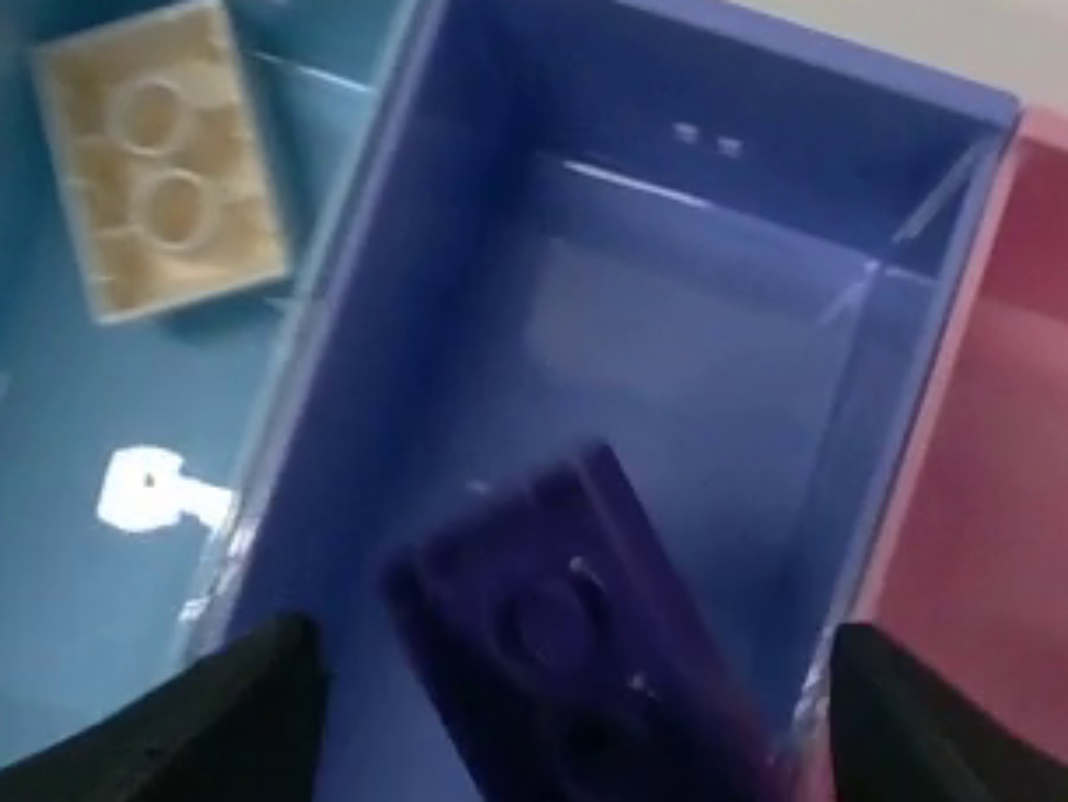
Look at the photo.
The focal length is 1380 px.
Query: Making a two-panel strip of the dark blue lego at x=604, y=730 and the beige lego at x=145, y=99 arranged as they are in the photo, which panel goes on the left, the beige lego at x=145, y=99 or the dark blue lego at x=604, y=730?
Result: the beige lego
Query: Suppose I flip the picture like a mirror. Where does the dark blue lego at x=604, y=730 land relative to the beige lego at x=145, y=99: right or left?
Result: left
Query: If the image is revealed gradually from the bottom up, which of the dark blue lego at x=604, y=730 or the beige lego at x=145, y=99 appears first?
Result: the dark blue lego
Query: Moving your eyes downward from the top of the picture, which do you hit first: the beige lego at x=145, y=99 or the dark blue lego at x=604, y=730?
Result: the beige lego
